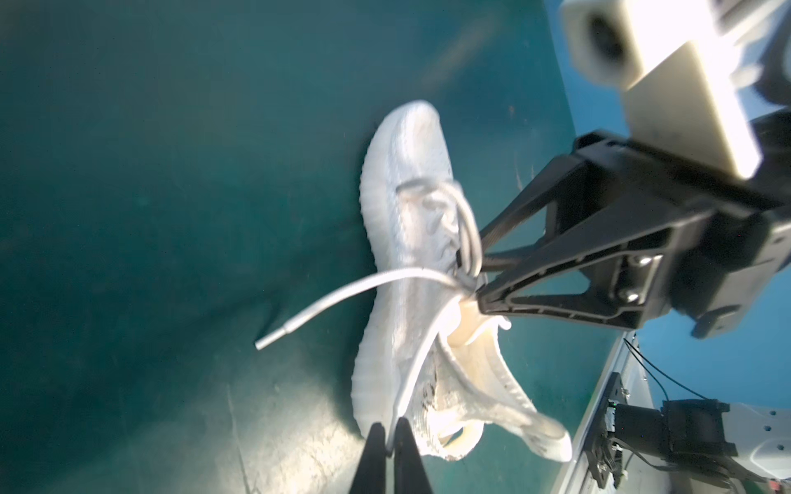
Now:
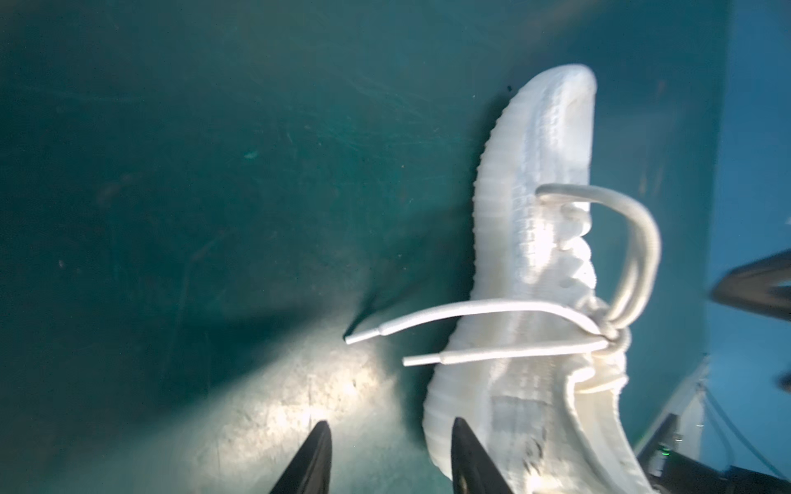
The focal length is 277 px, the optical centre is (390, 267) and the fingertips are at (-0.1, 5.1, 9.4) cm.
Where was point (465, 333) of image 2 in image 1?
[373, 321]
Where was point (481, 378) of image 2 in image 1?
[386, 350]
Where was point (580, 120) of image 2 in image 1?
[432, 139]
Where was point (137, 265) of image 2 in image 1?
[37, 304]
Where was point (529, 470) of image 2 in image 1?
[427, 408]
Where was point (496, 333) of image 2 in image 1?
[391, 309]
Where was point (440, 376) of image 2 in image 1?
[358, 362]
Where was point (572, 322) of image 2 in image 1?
[440, 282]
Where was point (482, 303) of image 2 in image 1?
[365, 280]
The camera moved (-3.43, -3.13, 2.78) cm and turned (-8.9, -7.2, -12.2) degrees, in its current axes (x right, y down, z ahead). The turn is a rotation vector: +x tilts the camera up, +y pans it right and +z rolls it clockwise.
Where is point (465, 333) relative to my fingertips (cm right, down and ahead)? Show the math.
In image 1: (373, 321)
Lens distortion: small
Without the rotation = (373, 321) rotated by (8.9, 7.2, 12.2) degrees = (401, 276)
Shift in x = 401 - 465 = -64 px
Pixels from centre = 401 - 390 = 11 px
Depth = (focal length * move right - pixels from centre * move ahead) / shift = (277 * (-3.43) - 11 * 2.78) / (-64) = (-950.11 - 30.58) / (-64) = -980.69 / (-64) = 15.3 cm
Right of the camera ≈ 4.2 cm
Down from the camera ≈ 3.4 cm
Offset = (right, down, depth) - fingertips = (4.2, 3.4, 15.3) - (-0.1, 5.1, 9.4) = (4.3, -1.7, 5.9) cm
Between the fingers? no
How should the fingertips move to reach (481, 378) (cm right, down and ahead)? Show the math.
In image 1: (386, 350)
Lens distortion: small
Without the rotation = (386, 350) rotated by (8.9, 7.2, 12.2) degrees = (408, 306)
Shift in x = 408 - 481 = -73 px
Pixels from centre = 408 - 390 = 18 px
Depth = (focal length * move right - pixels from centre * move ahead) / shift = (277 * (-3.43) - 18 * 2.78) / (-73) = (-950.11 - 50.04) / (-73) = -1000.15 / (-73) = 13.7 cm
Right of the camera ≈ 4.5 cm
Down from the camera ≈ 5.1 cm
Offset = (right, down, depth) - fingertips = (4.5, 5.1, 13.7) - (-0.1, 5.1, 9.4) = (4.6, 0.0, 4.3) cm
Between the fingers? no
